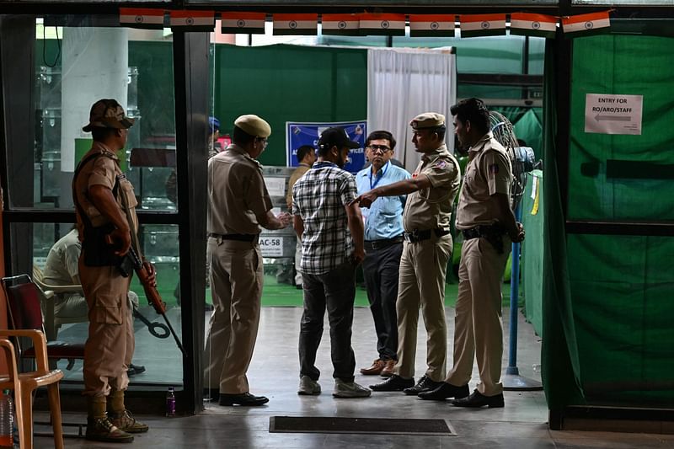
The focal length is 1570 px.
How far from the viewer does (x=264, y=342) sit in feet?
44.9

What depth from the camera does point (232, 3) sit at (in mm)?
8538

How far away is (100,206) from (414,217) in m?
2.86

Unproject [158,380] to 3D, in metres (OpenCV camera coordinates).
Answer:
(-1.07, 0.94, 9.43)

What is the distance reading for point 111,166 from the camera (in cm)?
807

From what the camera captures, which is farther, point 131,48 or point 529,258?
point 529,258

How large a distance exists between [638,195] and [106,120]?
2.96 metres

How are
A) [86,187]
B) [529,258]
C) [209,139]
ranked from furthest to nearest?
[529,258] → [209,139] → [86,187]

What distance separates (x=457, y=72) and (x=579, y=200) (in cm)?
1332

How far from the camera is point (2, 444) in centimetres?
717

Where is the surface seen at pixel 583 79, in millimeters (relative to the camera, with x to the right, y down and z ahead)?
(1353, -795, 8626)

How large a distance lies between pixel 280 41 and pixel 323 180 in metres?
11.6

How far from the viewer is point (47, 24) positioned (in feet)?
30.1

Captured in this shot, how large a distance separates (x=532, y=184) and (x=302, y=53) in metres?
7.11

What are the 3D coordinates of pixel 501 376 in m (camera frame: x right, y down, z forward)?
(1.19, 1.10, 11.34)

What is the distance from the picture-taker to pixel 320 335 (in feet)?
33.6

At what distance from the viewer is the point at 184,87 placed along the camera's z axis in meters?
8.89

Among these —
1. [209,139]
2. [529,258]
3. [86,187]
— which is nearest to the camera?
[86,187]

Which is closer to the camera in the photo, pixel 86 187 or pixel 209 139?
pixel 86 187

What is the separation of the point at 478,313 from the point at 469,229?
20.2 inches

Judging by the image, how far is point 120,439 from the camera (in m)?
8.12

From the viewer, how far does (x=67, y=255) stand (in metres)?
9.37

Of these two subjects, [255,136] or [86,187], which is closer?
[86,187]
